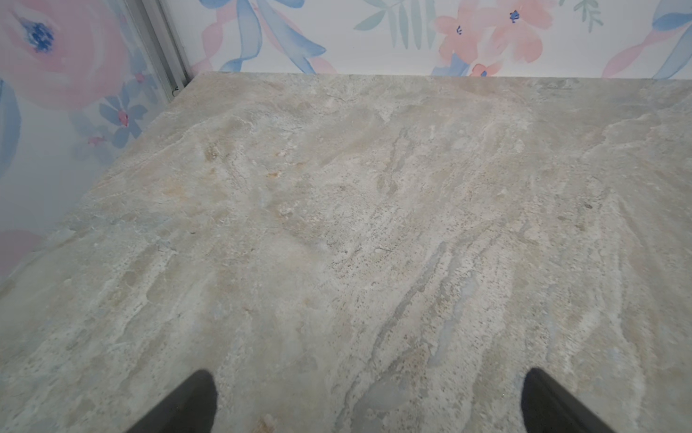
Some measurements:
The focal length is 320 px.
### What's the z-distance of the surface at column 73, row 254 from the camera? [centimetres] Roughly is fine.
23

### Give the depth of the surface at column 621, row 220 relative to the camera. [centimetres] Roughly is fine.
21

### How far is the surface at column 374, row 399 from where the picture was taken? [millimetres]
159

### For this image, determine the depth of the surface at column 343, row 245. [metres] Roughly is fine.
0.22

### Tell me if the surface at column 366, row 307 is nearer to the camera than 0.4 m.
Yes

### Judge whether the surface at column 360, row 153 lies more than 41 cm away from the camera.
No

